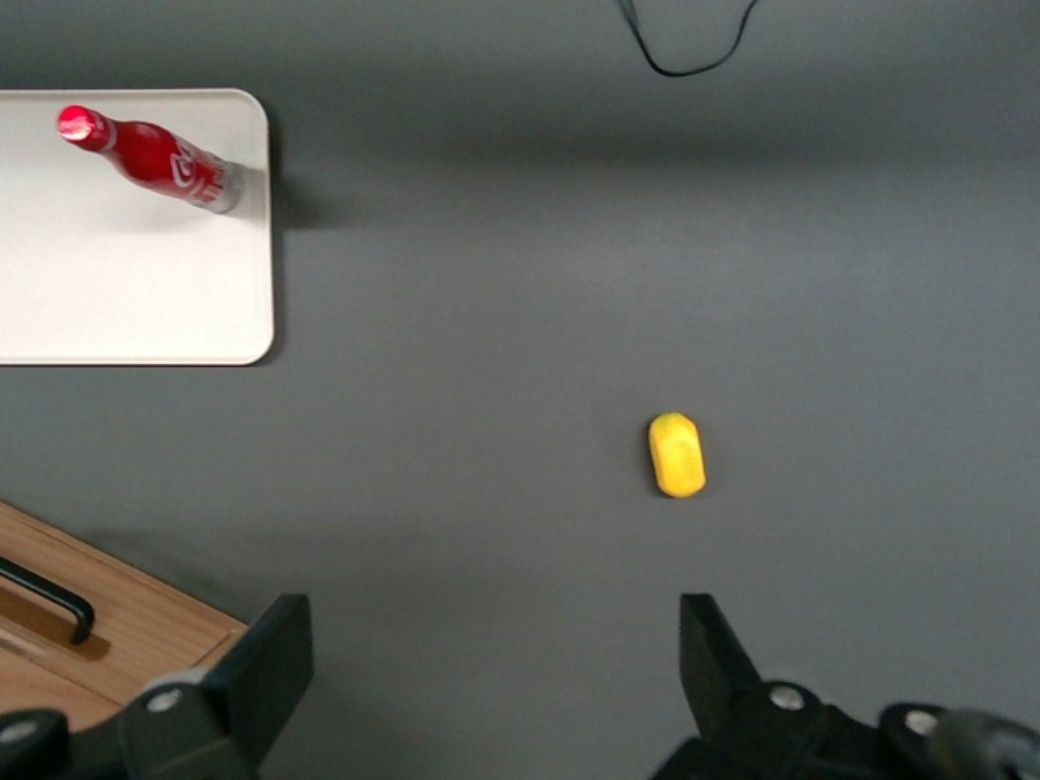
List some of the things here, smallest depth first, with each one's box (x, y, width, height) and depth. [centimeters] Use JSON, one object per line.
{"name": "red bottle", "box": [57, 106, 185, 107], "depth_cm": 48.7}
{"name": "wooden drawer box", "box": [0, 504, 245, 226], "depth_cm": 56.6}
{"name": "white tray", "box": [0, 89, 275, 275], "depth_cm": 62.4}

